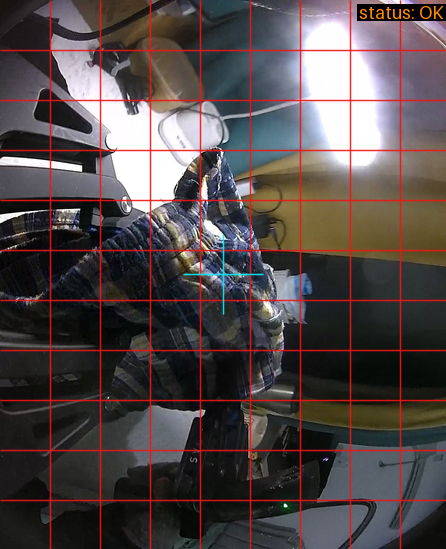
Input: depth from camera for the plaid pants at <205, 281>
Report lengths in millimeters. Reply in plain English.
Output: Around 81 mm.
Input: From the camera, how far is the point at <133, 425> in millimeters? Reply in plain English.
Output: 248 mm, roughly.
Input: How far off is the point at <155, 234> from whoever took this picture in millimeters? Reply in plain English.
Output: About 68 mm from the camera.
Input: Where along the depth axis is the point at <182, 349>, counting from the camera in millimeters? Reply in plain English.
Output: The camera is 119 mm from the point at <182, 349>.
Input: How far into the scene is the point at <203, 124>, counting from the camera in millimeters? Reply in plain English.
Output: Close to 304 mm.
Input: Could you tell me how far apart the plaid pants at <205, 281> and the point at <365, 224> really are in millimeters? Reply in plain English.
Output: I'd say 382 mm.
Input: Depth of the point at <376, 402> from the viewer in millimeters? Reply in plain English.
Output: Close to 490 mm.
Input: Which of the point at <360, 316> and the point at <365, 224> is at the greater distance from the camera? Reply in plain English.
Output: Looks like the point at <360, 316>.
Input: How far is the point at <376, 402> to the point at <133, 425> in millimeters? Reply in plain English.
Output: About 772 mm apart.
